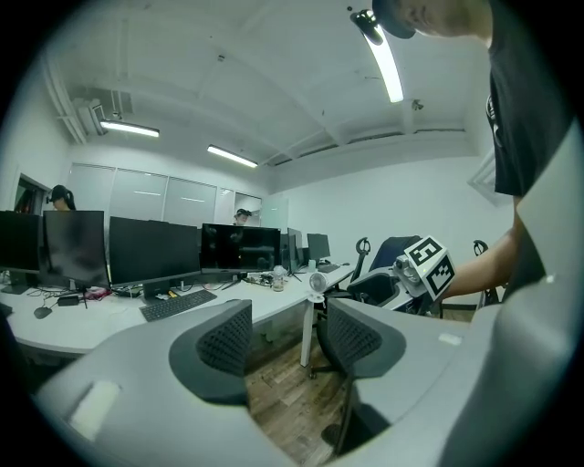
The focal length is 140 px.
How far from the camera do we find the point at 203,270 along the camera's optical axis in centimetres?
86.2

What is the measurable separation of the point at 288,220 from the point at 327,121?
8.437 feet

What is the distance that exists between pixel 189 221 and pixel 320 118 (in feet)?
11.615

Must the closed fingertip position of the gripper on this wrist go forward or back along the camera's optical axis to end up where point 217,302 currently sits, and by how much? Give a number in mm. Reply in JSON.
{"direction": "forward", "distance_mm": 576}

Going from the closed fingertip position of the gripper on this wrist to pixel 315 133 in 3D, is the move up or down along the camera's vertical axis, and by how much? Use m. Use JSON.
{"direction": "up", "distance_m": 2.204}

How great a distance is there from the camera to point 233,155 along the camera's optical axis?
262.3cm

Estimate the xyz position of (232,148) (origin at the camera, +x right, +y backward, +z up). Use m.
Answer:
(-1.687, -3.358, 2.403)

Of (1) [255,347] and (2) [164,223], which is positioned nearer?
(2) [164,223]

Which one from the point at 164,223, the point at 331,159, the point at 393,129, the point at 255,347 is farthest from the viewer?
the point at 331,159

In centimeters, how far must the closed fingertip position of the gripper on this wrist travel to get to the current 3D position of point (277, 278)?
87.9

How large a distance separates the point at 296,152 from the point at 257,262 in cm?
381.9

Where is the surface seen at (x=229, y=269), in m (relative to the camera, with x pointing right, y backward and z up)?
(-0.468, -0.962, -0.275)

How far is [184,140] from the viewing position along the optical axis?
2.451 m

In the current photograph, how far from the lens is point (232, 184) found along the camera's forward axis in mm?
3498

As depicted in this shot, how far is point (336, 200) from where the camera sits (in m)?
3.109

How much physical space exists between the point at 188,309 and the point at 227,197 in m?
3.413

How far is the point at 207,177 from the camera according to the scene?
117.82 inches

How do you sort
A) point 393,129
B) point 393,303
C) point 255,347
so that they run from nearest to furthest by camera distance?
point 393,303, point 255,347, point 393,129

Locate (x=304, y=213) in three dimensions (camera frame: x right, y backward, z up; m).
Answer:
(0.324, -3.565, 0.500)

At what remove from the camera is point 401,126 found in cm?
203.8

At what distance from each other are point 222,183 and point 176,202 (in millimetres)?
1234

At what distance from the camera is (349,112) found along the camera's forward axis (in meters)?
2.058

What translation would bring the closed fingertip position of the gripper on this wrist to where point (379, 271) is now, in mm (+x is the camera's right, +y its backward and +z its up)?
(181, -154, -30)

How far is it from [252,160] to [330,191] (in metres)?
2.026

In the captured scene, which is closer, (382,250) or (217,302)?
(217,302)

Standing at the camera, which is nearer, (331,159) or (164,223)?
(164,223)

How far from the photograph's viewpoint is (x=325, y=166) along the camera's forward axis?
11.074 ft
